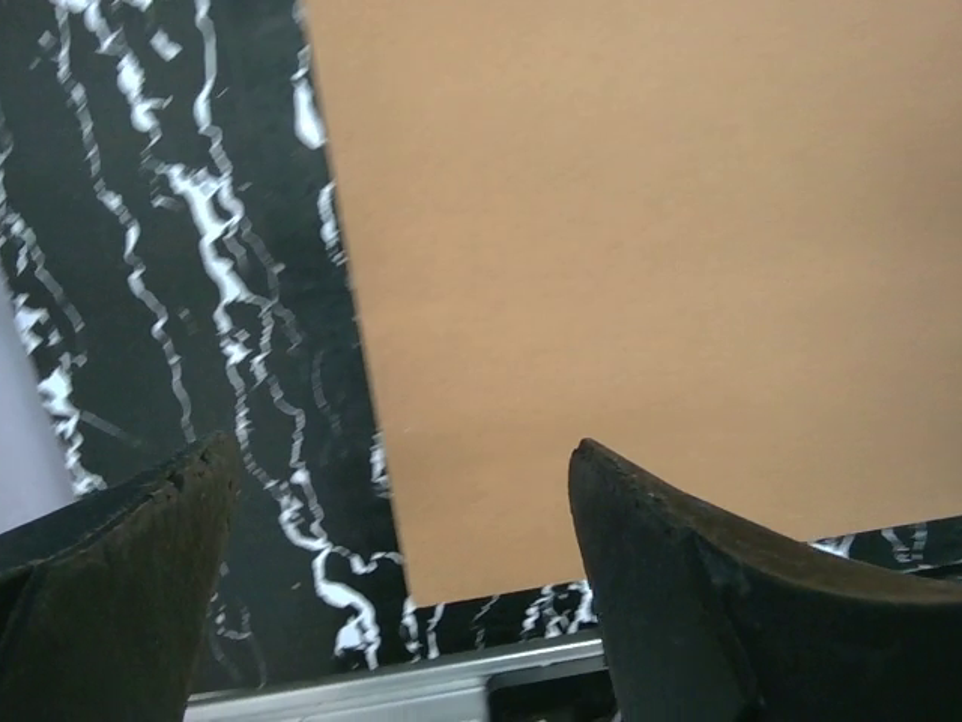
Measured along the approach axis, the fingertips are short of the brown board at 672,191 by 6.4 in.
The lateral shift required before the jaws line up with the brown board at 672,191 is 4.7 in to the right.
